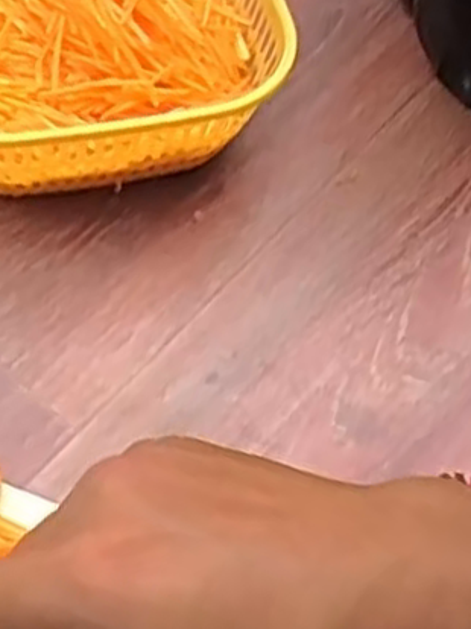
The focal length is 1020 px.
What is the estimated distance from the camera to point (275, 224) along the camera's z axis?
444 mm

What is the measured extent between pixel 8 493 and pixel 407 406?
0.154 meters

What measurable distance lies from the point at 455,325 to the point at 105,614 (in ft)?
0.742

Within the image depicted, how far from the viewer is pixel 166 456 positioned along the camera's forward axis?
11.11 inches

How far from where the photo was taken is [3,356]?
39.7cm

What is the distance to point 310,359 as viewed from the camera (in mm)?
411

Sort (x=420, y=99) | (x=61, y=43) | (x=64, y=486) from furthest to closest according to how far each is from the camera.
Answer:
(x=420, y=99), (x=61, y=43), (x=64, y=486)

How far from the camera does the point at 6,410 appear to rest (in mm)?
384

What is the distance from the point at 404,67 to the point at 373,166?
6.5 centimetres

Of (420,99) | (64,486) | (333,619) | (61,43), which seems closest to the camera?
(333,619)

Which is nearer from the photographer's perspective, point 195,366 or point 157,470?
point 157,470

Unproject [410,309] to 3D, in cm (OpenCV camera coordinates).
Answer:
(7.2, -0.3, 43.0)

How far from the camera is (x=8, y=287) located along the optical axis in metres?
0.413

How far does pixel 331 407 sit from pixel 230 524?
142mm

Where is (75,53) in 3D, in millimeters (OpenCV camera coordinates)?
(-66, -108, 410)

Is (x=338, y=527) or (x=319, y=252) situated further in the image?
(x=319, y=252)

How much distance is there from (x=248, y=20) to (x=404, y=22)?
109 mm

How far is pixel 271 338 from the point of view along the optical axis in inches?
16.28

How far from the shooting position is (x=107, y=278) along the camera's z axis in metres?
0.419

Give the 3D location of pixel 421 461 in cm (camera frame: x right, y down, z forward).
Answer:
(6.8, 5.3, 39.9)

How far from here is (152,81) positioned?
41.1cm

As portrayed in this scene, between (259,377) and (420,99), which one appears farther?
(420,99)

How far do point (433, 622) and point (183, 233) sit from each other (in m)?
0.210
